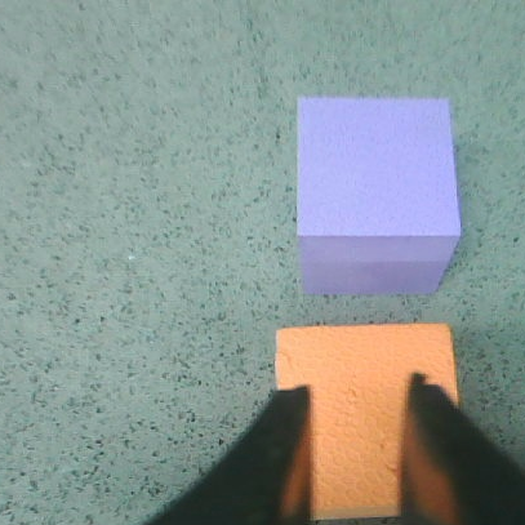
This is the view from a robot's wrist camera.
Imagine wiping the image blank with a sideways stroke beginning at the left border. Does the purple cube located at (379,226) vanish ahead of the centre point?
No

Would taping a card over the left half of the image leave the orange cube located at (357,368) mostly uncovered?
Yes

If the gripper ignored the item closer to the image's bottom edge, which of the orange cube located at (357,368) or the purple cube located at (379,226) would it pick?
The purple cube

